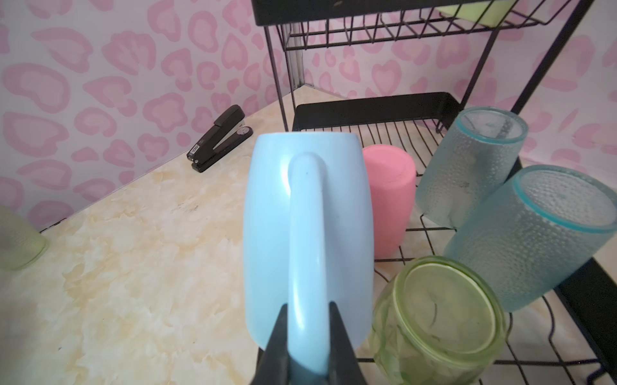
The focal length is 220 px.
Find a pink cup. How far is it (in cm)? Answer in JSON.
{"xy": [390, 166], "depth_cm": 19.9}
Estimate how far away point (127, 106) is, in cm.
44.5
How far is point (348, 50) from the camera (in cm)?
52.1
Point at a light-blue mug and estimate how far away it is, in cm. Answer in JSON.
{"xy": [307, 203], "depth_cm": 8.1}
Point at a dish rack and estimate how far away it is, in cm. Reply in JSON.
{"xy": [406, 122], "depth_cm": 43.7}
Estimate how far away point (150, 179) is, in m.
0.434
